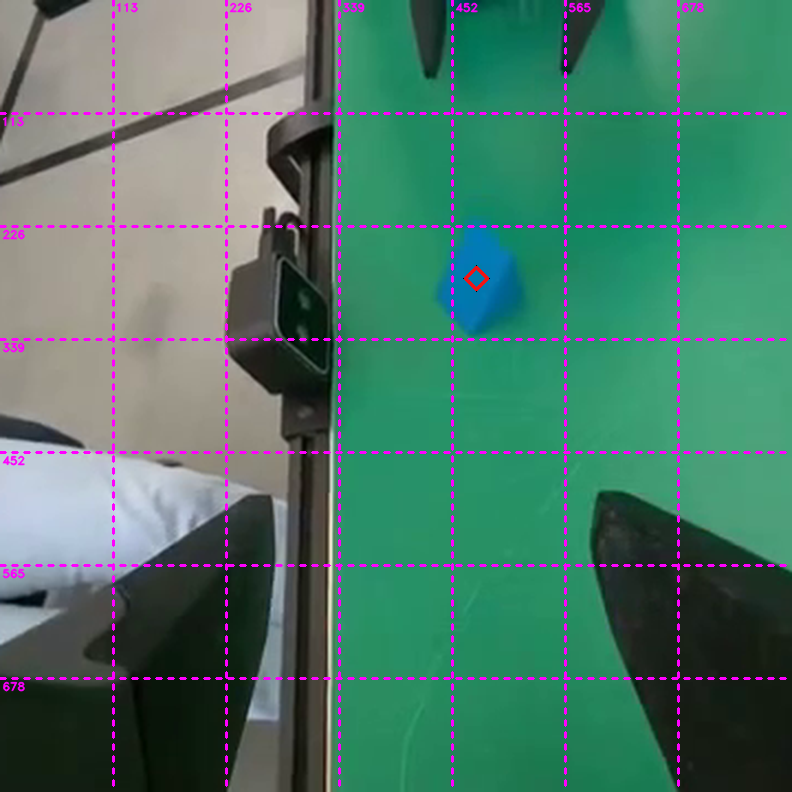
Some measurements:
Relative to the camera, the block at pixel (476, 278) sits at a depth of 12 inches.
